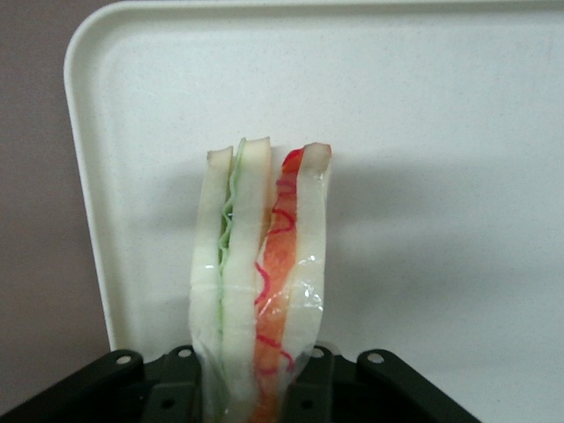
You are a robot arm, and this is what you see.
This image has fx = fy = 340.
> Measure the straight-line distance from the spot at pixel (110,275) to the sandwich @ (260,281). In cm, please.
Around 11.2 cm.
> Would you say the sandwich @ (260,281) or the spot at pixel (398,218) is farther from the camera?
The spot at pixel (398,218) is further.
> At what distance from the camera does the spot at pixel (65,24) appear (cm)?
Around 15.9 cm.
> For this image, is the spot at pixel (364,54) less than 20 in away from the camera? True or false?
true
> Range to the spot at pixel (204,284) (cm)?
Looks like 11.3 cm.
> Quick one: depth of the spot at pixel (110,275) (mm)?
It's about 182 mm away.
